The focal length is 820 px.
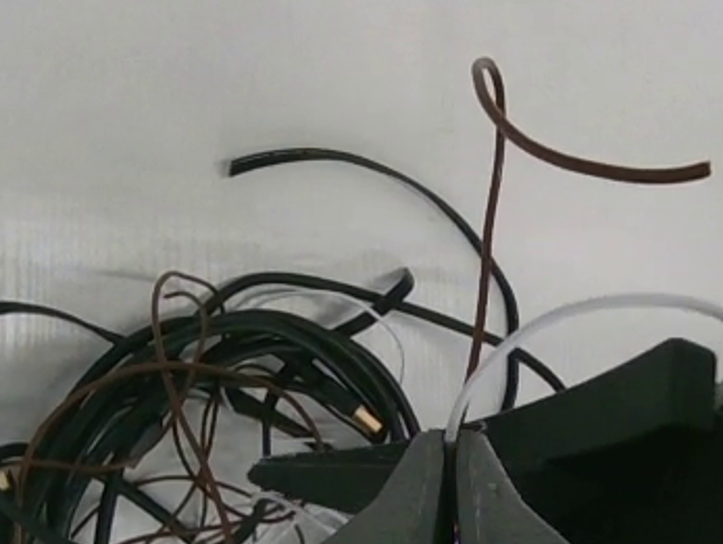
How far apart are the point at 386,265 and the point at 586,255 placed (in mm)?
122

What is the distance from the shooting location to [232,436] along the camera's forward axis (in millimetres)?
324

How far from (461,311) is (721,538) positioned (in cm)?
24.3

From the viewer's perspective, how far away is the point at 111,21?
1.042 feet

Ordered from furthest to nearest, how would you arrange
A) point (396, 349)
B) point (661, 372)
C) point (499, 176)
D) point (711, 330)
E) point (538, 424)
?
point (711, 330)
point (499, 176)
point (396, 349)
point (538, 424)
point (661, 372)

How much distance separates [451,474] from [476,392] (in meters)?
0.27

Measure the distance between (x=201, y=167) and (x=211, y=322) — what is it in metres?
0.06

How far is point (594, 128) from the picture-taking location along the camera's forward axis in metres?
0.43

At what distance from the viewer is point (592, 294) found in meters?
0.42

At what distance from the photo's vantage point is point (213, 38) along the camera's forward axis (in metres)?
0.34

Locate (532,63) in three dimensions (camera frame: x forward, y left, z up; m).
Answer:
(0.416, -0.084, 0.105)

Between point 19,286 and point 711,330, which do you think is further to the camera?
point 711,330

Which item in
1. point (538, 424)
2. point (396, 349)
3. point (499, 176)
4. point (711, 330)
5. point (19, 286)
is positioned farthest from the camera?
point (711, 330)

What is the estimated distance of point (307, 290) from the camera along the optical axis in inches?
13.64

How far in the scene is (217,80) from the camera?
335 millimetres

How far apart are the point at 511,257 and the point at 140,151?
178mm

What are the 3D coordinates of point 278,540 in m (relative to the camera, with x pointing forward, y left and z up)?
(0.322, 0.036, -0.109)

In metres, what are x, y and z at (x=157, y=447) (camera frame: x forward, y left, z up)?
(0.310, 0.079, -0.067)

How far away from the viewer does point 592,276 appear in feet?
1.39

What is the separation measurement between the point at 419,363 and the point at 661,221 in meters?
0.18

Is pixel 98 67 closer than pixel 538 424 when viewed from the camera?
No

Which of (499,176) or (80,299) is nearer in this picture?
(80,299)

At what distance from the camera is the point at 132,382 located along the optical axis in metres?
0.30
